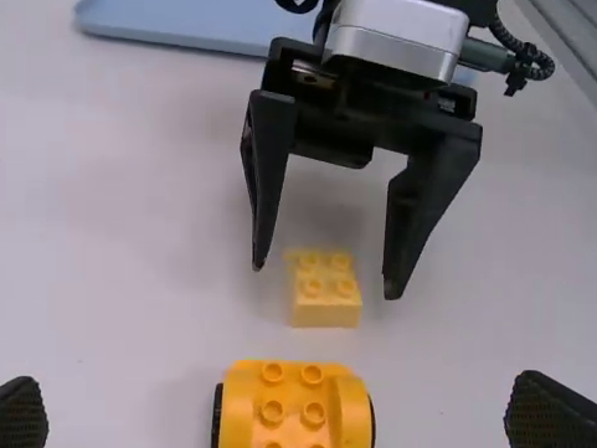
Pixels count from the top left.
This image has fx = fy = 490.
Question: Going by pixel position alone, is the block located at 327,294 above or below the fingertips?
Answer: above

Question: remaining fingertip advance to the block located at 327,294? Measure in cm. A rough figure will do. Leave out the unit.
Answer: 13

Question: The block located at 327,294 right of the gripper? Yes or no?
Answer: yes

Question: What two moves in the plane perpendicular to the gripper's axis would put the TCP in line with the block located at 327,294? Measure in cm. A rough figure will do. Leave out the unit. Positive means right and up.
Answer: [2, -6]

